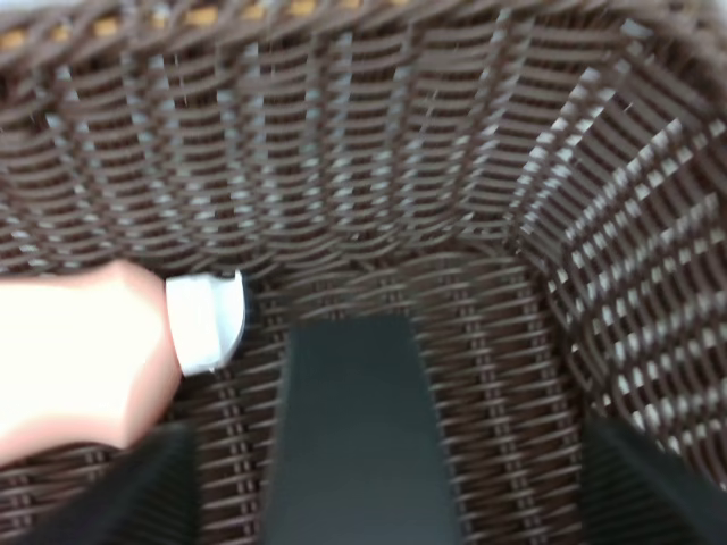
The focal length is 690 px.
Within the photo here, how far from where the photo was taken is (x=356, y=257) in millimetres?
245

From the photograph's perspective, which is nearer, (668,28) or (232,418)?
(668,28)

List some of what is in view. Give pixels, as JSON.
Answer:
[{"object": "pink tube", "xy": [81, 353]}, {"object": "dark green pump bottle", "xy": [358, 437]}]

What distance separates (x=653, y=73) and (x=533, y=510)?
0.441 ft

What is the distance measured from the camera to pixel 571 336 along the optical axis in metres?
0.241

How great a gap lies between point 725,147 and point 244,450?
0.163 meters

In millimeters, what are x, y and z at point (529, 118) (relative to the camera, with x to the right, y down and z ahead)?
(52, -46, 216)

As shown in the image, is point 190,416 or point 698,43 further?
point 190,416

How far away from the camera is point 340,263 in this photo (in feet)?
0.801

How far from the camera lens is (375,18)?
0.174 m

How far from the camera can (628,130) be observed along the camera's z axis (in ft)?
0.668

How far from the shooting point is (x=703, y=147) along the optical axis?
18.6 centimetres

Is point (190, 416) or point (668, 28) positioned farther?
point (190, 416)

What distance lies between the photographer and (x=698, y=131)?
0.611 feet

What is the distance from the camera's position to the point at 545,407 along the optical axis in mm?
231

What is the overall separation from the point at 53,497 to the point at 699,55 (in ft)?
0.722

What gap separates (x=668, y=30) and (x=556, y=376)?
0.113 metres

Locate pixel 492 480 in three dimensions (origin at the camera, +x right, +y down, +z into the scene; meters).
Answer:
(0.041, 0.067, 0.220)
